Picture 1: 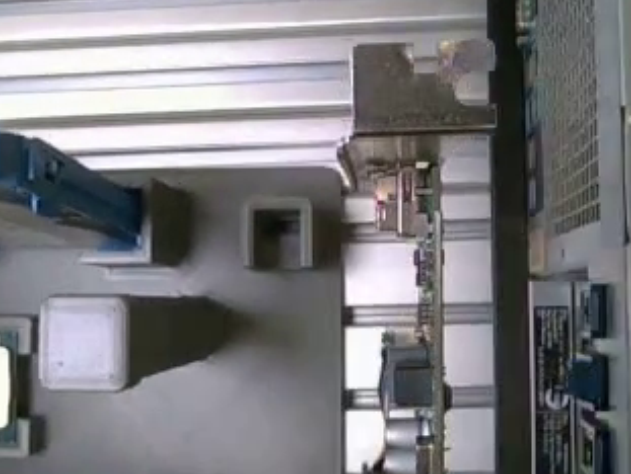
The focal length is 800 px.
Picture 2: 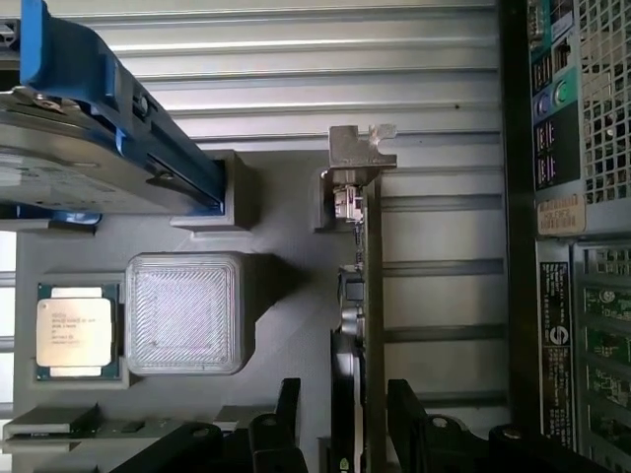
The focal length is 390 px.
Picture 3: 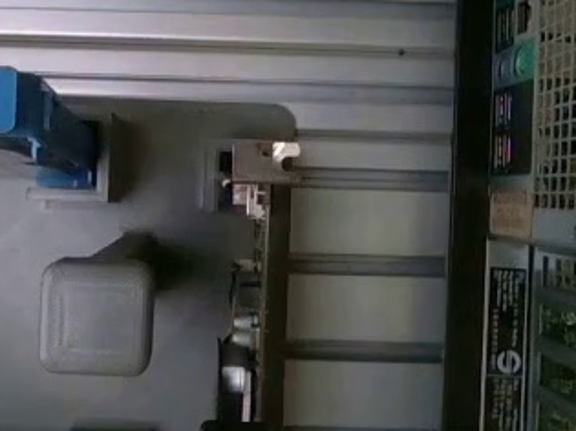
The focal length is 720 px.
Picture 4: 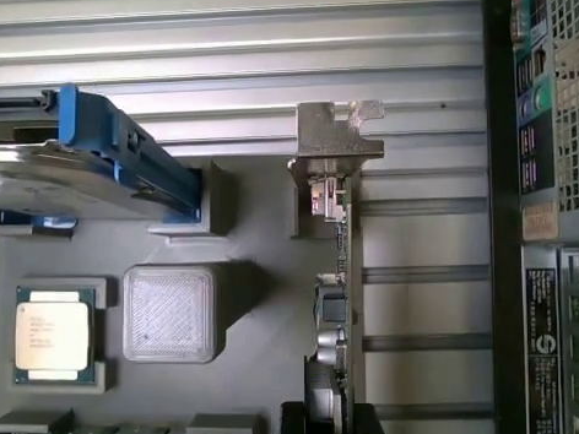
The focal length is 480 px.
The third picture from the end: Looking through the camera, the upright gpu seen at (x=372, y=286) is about 16 centimetres away.
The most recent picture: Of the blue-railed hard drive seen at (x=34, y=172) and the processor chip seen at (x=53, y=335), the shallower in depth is the blue-railed hard drive.
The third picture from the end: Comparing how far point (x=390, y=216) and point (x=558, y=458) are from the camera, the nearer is point (x=558, y=458).
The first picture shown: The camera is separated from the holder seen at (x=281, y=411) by 37 centimetres.
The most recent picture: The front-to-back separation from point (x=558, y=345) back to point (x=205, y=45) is 5 centimetres.
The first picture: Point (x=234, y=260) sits 38 centimetres from the camera.
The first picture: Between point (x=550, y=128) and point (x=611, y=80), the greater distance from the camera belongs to point (x=550, y=128).
